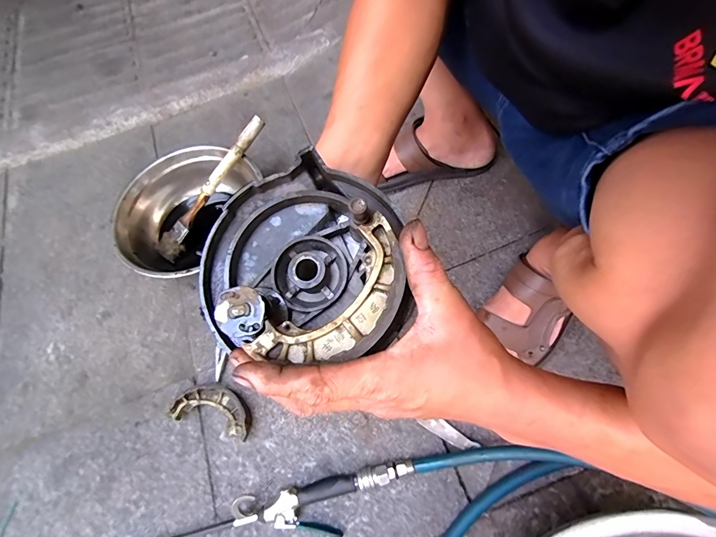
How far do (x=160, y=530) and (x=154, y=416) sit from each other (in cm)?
14.0

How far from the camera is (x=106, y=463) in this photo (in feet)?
1.69

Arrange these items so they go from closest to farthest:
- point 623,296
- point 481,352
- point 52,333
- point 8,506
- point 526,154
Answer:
point 623,296 → point 481,352 → point 526,154 → point 8,506 → point 52,333

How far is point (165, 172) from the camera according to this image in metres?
0.67

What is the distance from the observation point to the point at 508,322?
18.87 inches

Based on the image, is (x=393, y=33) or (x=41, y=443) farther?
(x=41, y=443)

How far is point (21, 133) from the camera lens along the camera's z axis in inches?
31.30

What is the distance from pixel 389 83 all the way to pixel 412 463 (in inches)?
16.59

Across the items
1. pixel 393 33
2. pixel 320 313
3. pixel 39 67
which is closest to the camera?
pixel 320 313

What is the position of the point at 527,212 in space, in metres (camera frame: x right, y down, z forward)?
(0.265, -0.087, 0.594)

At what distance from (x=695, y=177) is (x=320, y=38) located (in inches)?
34.02

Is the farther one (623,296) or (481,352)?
(481,352)

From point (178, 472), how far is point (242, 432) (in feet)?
0.34

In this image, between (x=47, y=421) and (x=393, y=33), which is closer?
(x=393, y=33)

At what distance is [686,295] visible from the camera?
5.26 inches

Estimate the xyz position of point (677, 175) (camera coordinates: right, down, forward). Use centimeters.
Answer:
(13.1, -3.8, 15.5)

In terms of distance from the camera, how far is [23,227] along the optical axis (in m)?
0.71

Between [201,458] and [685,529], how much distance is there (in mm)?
523

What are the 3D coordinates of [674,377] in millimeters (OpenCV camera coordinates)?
(109, 38, 131)

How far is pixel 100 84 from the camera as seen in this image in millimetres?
873

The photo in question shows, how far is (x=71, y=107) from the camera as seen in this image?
82.6 centimetres

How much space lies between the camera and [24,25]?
0.99 metres

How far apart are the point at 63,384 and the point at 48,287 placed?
0.594ft
